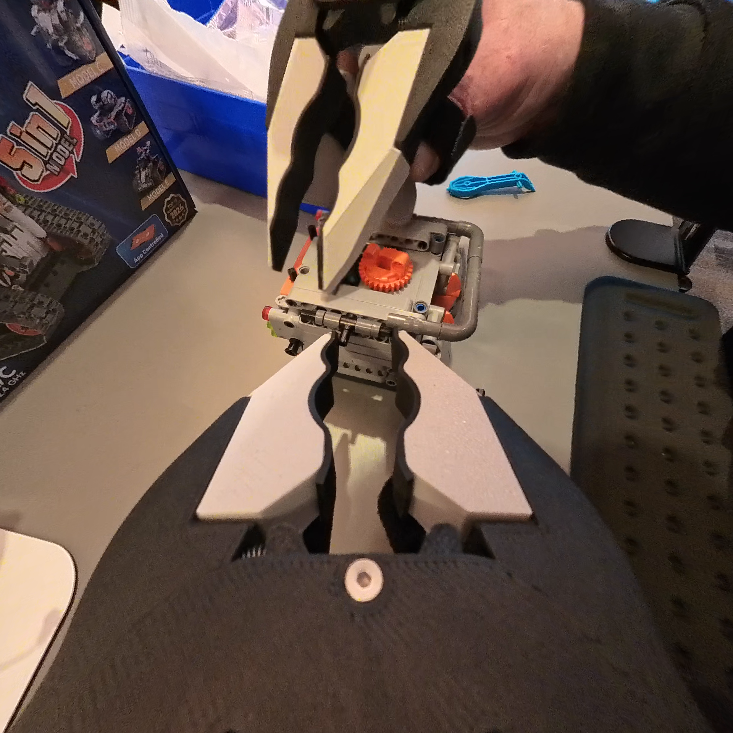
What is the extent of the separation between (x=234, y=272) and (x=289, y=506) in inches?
11.35

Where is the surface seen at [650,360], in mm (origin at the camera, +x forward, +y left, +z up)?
(232, -214, 5)

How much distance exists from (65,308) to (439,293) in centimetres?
30.5

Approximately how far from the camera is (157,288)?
29.2 cm

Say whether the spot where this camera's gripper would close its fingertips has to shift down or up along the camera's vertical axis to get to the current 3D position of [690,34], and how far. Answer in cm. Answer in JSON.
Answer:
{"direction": "up", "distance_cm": 15.7}

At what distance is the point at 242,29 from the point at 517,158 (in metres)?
0.338

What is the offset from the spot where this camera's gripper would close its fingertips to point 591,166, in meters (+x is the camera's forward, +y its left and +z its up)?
(0.052, -0.149, 0.117)

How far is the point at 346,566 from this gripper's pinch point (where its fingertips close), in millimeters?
112

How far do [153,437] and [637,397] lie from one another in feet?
1.161

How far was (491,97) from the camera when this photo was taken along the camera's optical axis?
15.1 centimetres

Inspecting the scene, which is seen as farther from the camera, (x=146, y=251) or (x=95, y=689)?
(x=146, y=251)

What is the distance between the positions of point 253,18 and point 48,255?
325mm

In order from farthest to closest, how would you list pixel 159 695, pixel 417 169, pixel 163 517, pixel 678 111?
pixel 678 111, pixel 417 169, pixel 163 517, pixel 159 695

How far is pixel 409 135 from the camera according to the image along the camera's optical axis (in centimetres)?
11.7

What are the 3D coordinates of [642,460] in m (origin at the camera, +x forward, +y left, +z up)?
(0.200, -0.180, -0.061)

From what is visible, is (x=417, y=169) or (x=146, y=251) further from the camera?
(x=146, y=251)

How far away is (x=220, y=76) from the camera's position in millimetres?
256

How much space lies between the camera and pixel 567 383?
0.803ft

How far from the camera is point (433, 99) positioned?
4.48 inches

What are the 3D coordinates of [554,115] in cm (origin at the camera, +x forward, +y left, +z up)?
(17.9, -11.0, 14.6)

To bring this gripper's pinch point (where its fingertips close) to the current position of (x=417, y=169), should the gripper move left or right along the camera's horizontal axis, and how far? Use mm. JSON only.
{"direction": "right", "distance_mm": 24}

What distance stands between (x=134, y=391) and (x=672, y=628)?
1.233ft

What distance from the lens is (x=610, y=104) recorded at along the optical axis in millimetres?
173

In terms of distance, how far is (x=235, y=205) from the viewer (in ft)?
1.126

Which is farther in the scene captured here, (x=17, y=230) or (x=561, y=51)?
(x=17, y=230)

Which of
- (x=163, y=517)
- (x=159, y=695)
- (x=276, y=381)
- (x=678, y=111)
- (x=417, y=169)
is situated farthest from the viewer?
(x=678, y=111)

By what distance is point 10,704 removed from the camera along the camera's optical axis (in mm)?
164
